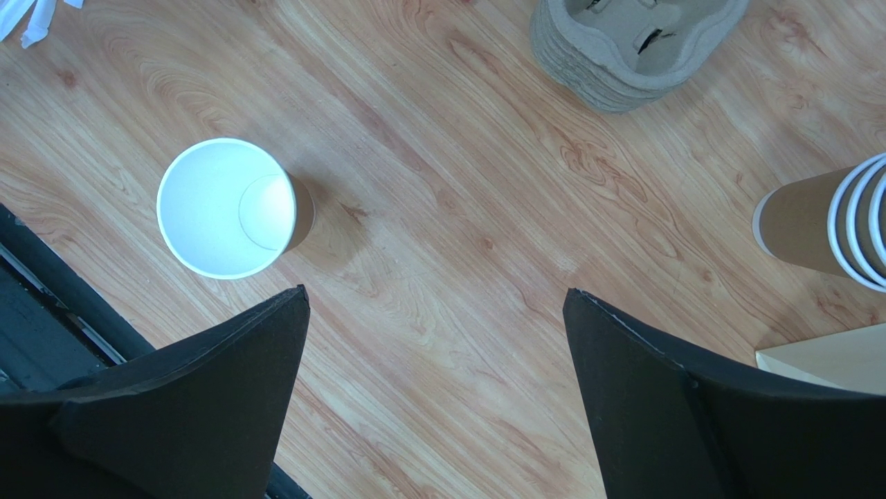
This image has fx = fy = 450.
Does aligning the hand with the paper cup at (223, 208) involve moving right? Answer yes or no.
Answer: No.
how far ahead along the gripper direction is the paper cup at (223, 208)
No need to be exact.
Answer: Looks like 16cm.
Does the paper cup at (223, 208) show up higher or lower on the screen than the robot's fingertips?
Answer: In the photo, the paper cup at (223, 208) appears higher than the robot's fingertips.
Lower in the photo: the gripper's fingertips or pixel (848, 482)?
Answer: Pixel (848, 482) is lower in the photo.
